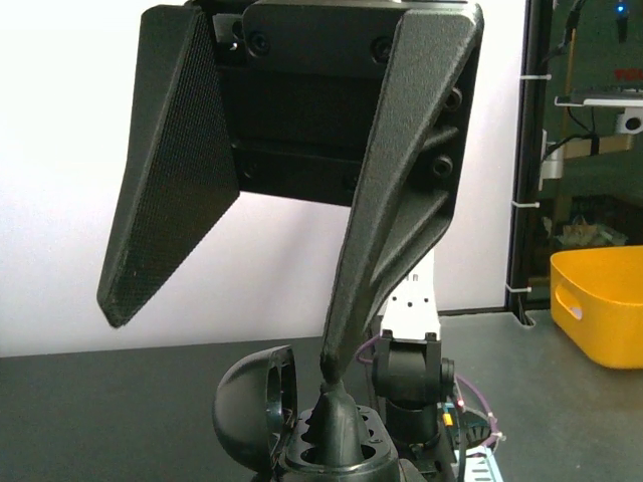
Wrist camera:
The point at x=146, y=128 is at a depth of 12.2 cm.
Seen from the camera, the point at x=140, y=371 lies further off than the point at x=423, y=231 by about 58.8 cm.
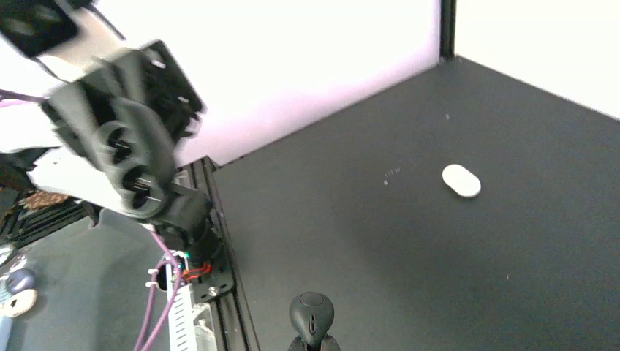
The point at x=216, y=99 is at a depth of 75.6 cm.
Seen from the camera, the point at x=284, y=53 lies further off than the point at x=575, y=311 by about 37.9 cm.
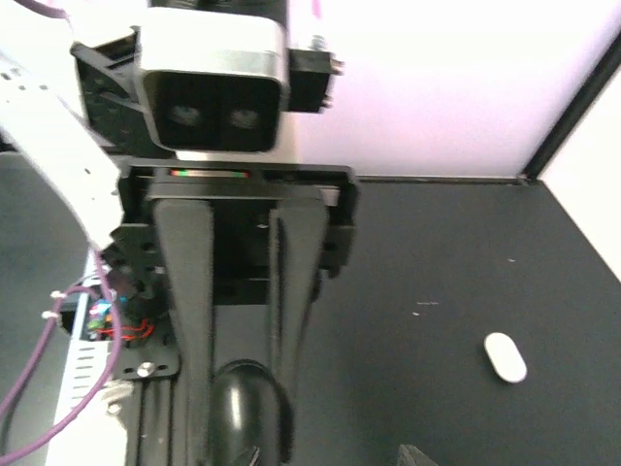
The point at x=259, y=57 is at a depth of 11.7 cm.
